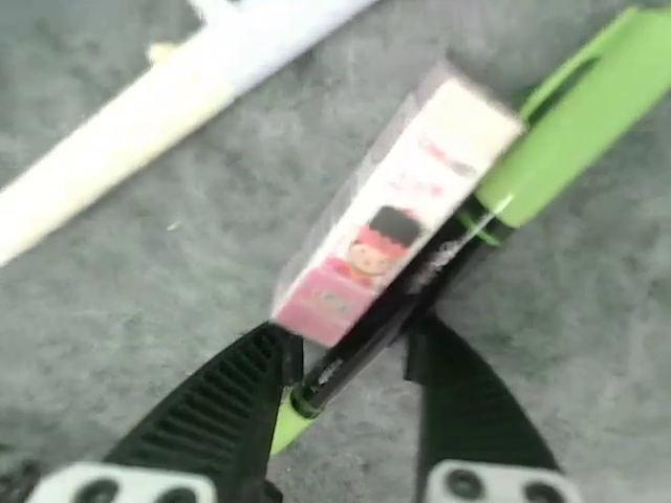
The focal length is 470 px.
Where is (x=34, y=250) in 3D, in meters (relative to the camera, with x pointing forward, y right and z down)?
(0.110, -0.073, 0.000)

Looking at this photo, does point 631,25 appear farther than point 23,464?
No

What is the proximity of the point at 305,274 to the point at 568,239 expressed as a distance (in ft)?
0.187

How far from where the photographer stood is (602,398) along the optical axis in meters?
0.129

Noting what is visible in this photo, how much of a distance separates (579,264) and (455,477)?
56 mm

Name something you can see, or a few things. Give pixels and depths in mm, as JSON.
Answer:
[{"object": "eraser", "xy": [397, 221], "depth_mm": 85}, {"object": "white pen", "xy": [199, 74], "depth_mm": 80}]

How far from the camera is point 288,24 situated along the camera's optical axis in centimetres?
7.6

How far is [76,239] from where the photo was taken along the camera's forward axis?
10.8 centimetres

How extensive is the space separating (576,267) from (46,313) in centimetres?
12.9

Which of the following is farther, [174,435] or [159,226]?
[159,226]

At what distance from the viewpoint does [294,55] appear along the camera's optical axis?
0.269 feet

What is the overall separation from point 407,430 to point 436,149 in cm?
9.3

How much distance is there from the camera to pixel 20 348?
0.128 metres

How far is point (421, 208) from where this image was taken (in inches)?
3.29

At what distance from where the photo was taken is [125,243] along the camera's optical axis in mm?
108

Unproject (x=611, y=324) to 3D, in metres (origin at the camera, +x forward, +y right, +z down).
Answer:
(0.114, 0.064, 0.017)

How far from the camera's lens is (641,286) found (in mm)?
108

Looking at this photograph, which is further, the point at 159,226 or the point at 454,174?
the point at 159,226
